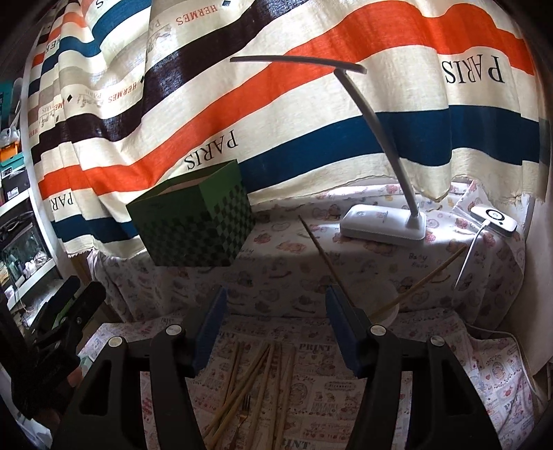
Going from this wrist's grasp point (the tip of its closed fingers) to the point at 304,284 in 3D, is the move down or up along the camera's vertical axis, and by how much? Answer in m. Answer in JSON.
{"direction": "down", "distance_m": 0.043}

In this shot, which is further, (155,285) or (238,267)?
(155,285)

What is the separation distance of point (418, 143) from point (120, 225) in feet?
1.89

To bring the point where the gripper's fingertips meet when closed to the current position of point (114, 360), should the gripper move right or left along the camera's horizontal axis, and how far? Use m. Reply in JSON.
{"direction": "left", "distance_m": 0.059}

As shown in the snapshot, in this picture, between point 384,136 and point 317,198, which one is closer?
point 384,136

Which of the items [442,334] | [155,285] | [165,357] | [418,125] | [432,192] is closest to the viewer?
[165,357]

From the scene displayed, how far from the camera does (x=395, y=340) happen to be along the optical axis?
7.1 centimetres

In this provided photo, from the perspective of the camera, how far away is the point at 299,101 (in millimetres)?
286

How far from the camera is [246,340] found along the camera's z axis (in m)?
0.35

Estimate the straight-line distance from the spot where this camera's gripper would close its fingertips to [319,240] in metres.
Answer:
0.20

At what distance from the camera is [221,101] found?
33.0 centimetres

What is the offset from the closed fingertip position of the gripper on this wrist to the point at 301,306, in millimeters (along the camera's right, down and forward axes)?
(42, 91, 226)

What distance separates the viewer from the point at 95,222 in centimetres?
37.5

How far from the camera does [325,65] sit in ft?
0.69

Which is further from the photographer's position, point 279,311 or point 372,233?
point 279,311

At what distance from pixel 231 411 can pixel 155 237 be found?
29.8cm

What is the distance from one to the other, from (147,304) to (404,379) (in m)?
0.63

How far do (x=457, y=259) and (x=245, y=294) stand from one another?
1.193 ft

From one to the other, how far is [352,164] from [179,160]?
32.3 cm

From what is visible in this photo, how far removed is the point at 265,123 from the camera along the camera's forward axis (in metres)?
0.33

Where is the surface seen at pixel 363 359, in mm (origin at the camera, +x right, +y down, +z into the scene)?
(34, 49, 68)

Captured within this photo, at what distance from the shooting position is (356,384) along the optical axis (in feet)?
0.75

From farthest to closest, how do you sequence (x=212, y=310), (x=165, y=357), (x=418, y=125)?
(x=418, y=125), (x=212, y=310), (x=165, y=357)

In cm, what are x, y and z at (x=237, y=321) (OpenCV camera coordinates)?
(-7.7, 17.4, 39.0)

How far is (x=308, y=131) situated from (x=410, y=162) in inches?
6.54

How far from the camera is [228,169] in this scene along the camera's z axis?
322 mm

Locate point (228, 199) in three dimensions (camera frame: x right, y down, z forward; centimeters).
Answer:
(-7.4, -5.2, 31.8)
